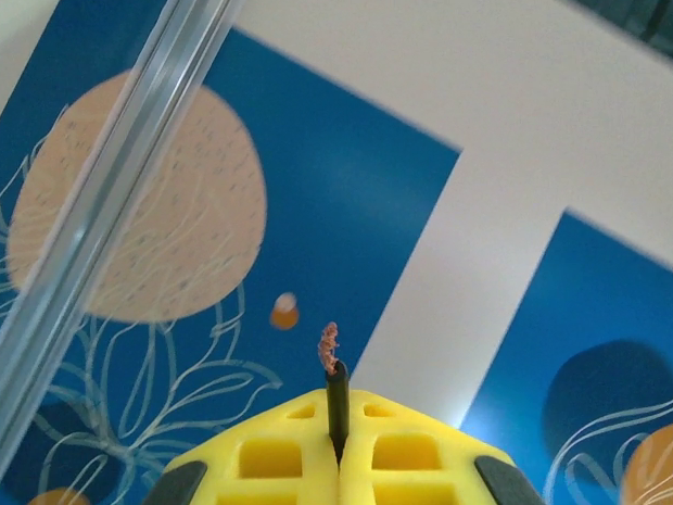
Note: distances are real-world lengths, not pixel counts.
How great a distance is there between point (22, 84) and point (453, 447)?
38.5 centimetres

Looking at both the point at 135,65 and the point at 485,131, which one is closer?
the point at 135,65

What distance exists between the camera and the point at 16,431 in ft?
1.230

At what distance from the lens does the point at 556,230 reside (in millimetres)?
431

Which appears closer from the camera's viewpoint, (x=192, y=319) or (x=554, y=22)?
(x=192, y=319)

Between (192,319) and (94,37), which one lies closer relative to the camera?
(94,37)

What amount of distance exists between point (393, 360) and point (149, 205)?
27.3cm

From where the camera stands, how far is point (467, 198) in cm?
42.1

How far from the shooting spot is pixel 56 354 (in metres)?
0.379

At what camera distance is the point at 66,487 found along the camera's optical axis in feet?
1.276

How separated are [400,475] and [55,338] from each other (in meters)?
0.406

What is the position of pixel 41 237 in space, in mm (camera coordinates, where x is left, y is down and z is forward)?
(231, -12, 329)

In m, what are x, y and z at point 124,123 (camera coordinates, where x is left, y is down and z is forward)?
(0.176, -0.107, 0.350)

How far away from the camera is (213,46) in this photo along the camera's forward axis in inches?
15.13

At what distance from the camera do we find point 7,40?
315 mm

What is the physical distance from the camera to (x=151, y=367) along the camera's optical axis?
39.4 cm

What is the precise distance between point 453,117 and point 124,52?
29.5cm
